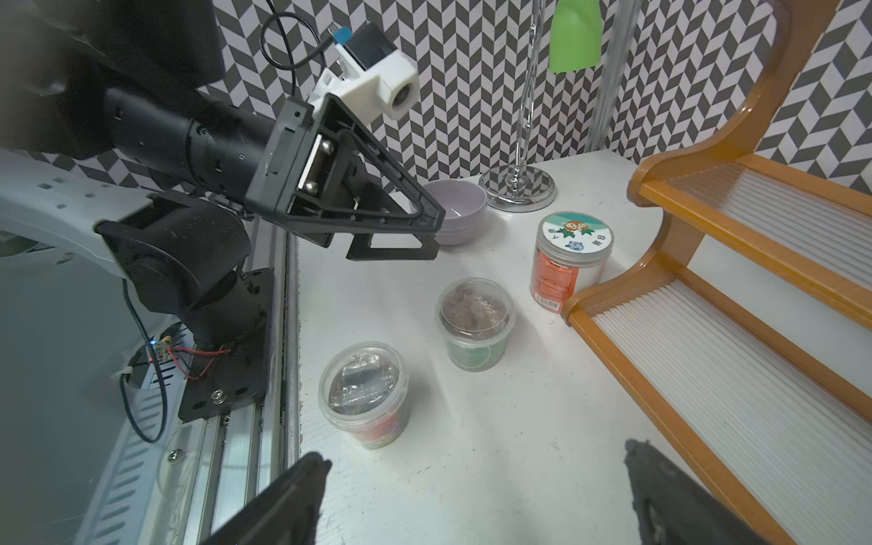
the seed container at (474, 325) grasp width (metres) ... 0.073
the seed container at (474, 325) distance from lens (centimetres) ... 28.4
